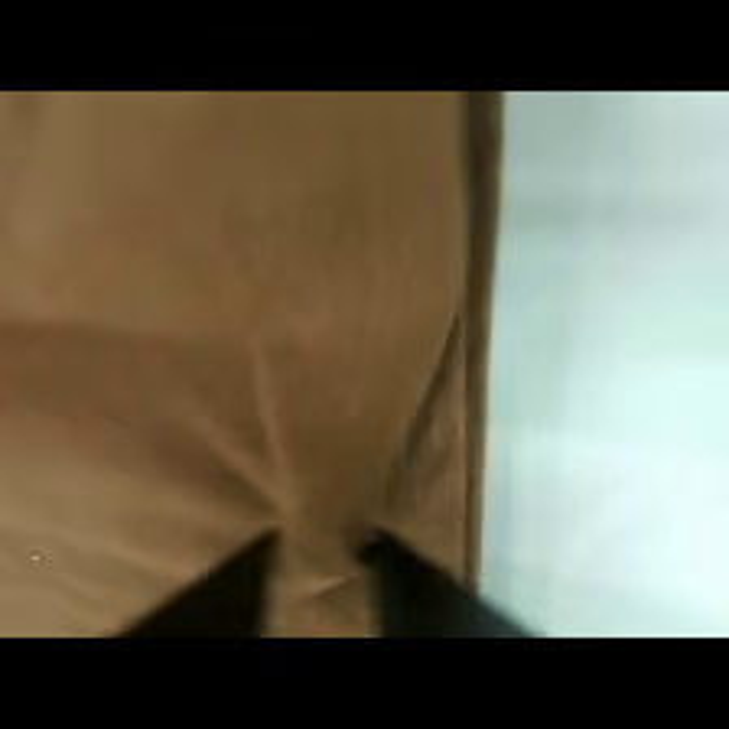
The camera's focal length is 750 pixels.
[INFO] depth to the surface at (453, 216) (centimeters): 17.3
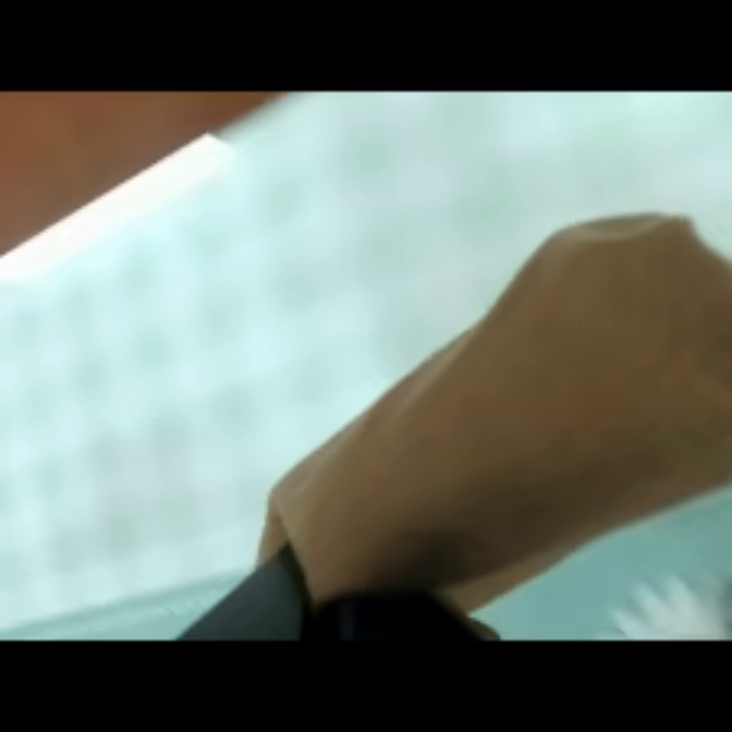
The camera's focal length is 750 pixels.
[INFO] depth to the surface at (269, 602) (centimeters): 14.5
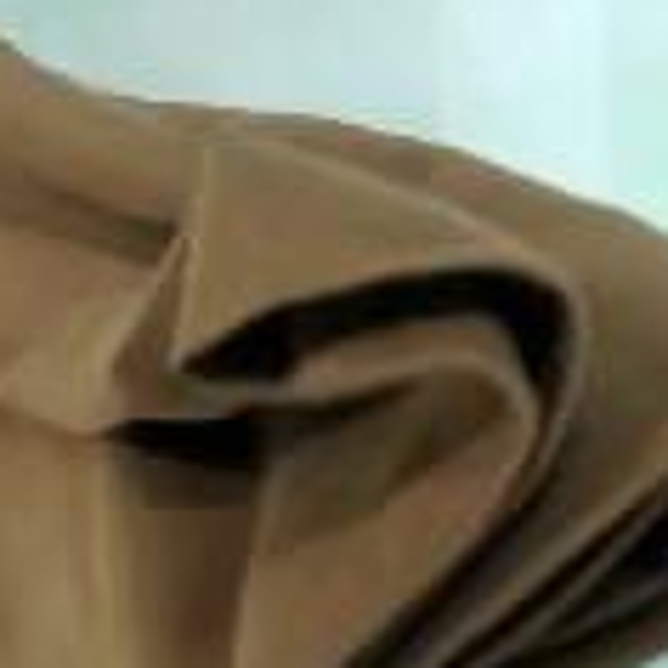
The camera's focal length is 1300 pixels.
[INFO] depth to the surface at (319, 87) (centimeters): 33.4
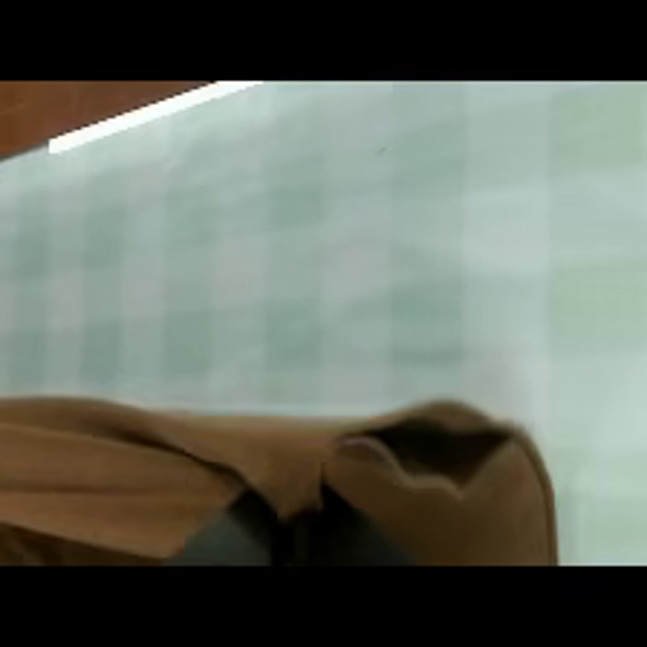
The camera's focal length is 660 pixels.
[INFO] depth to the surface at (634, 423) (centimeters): 27.6
